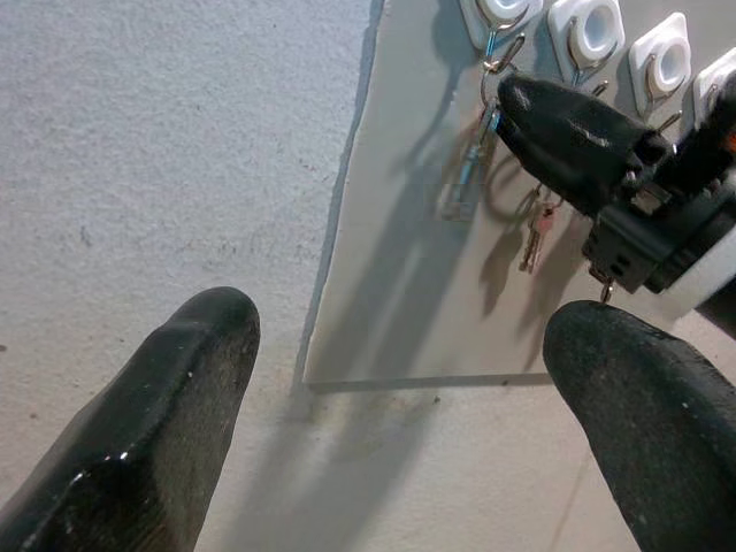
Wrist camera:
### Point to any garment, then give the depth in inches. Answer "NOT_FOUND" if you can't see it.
NOT_FOUND

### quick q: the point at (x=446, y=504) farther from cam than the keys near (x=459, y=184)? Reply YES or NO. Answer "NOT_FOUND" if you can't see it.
YES

